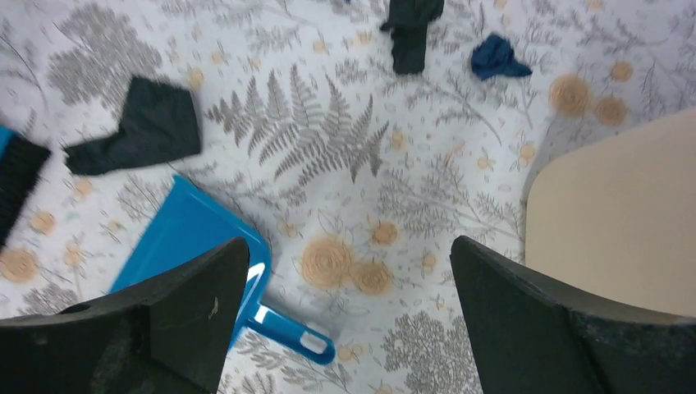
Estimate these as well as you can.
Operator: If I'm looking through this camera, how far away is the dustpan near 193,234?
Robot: 29.6 centimeters
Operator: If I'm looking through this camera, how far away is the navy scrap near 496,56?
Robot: 30.3 centimeters
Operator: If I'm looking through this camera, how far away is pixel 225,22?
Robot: 30.9 centimeters
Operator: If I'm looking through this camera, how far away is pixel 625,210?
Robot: 18.7 centimeters
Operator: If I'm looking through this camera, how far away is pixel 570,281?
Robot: 23.6 centimeters
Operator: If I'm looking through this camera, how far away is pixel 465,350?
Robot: 30.4 centimeters
